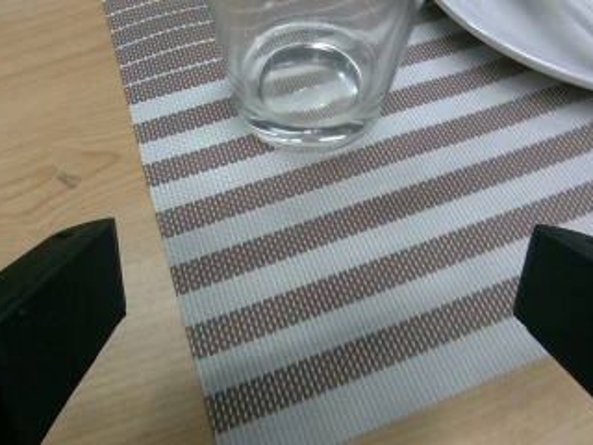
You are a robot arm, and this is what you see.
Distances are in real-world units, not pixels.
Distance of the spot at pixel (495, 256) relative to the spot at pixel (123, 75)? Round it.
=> about 17 cm
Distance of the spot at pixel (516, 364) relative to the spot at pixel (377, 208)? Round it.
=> about 7 cm
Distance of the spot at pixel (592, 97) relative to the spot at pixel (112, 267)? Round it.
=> about 20 cm
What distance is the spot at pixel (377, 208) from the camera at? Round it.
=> about 15 cm
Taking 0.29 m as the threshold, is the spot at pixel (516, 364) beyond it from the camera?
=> no
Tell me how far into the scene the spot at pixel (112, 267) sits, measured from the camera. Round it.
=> about 9 cm
